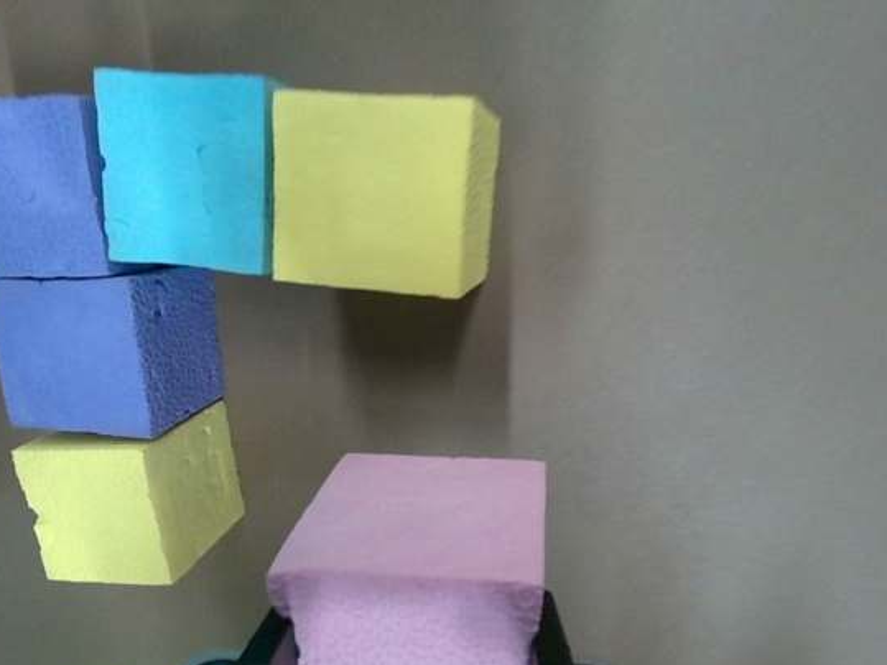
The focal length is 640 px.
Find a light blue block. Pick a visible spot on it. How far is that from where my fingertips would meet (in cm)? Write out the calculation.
Where the fingertips would meet: at (417, 643), depth ≈ 16.4 cm
Light blue block: at (183, 163), depth ≈ 20.5 cm
Ahead = object depth - fingertip depth = 20.5 - 16.4 = 4.1 cm
Right of the fingertips ≈ -7.9 cm
Down from the fingertips ≈ -14.0 cm
Straight-line distance = sqrt(ahead^2 + right^2 + down^2) = sqrt(4.1^2 + (-7.9)^2 + (-14.0)^2) = 16.6 cm
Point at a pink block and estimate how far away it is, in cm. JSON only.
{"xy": [418, 525], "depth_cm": 15.0}
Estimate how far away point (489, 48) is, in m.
0.23
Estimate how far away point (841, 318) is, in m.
0.24
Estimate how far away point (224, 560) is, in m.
0.32
